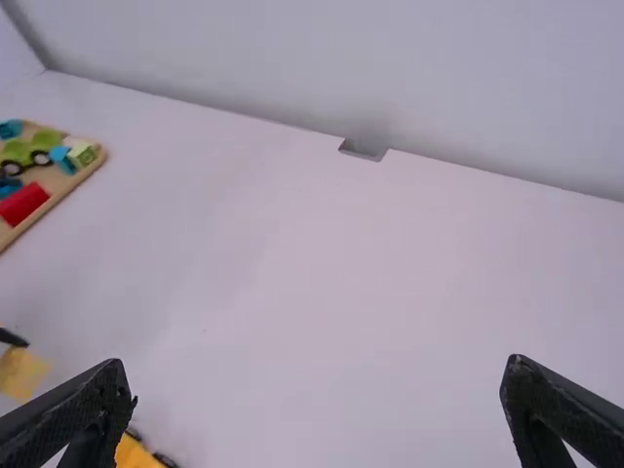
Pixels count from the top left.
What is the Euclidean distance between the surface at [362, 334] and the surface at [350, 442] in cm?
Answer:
9.5
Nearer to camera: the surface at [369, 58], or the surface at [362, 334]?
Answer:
surface at [362, 334]
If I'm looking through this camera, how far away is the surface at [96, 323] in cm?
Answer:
41.6
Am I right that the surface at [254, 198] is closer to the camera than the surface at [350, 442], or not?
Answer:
No
